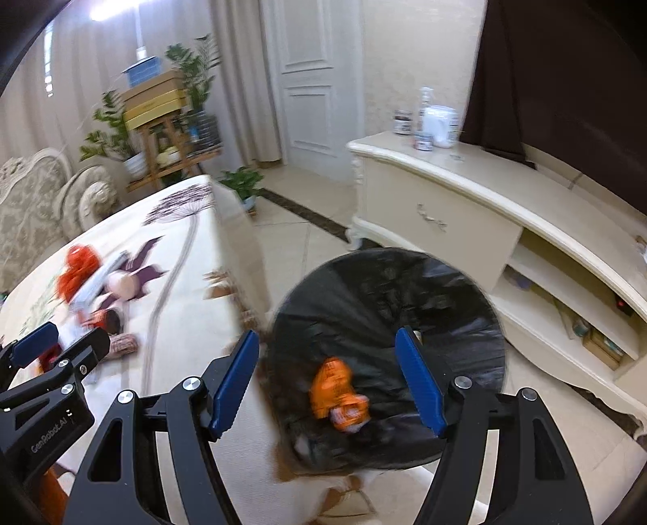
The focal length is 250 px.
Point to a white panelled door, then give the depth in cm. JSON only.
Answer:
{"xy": [311, 81], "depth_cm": 131.6}

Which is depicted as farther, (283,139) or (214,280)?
(283,139)

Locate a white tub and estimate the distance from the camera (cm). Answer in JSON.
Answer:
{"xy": [443, 121], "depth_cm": 68.7}

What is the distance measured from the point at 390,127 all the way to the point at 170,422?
1497mm

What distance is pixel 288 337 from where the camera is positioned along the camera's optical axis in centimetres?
26.8

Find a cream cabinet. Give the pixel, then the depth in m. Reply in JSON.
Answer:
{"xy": [453, 202], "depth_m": 0.650}

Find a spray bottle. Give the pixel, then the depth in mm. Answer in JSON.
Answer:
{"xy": [425, 101], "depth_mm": 779}

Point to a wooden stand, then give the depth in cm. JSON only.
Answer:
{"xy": [162, 133], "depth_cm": 95.6}

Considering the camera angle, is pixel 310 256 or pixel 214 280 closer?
pixel 214 280

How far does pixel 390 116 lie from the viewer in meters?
1.16

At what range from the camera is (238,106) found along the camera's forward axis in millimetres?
1560

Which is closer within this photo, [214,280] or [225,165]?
[214,280]

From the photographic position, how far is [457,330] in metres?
0.29

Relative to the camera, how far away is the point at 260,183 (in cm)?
182.1

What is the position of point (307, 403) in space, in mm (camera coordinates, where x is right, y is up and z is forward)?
(-20, -141, 238)

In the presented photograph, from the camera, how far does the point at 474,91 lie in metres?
0.67

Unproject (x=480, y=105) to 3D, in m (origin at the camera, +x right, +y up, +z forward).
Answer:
(0.629, 0.678, 0.694)

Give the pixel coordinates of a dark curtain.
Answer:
[566, 81]

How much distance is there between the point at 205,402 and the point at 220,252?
7.22 inches

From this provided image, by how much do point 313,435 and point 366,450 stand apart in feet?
0.21

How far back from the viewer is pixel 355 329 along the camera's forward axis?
0.32 metres

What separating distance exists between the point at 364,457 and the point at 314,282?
0.691 feet

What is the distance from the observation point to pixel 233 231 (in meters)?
0.49
